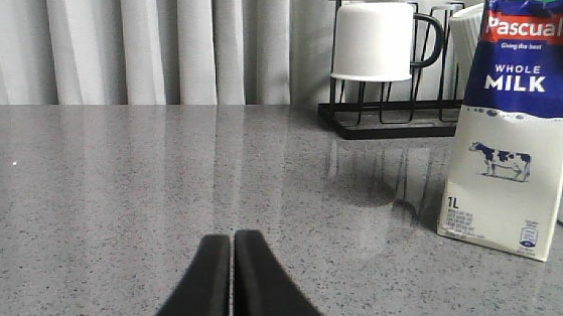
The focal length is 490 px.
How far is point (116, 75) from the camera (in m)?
0.80
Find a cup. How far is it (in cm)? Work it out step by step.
Location: (374, 30)
Endpoints: (334, 41), (443, 41)
Size in pixels = 443 - 334 = 109 px
True size ≈ 13.4 cm
Distance = focal length × true size / size in pixels = 490 × 13.4 / 109 = 60.2 cm
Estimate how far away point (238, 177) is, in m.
0.51
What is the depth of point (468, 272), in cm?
34.9
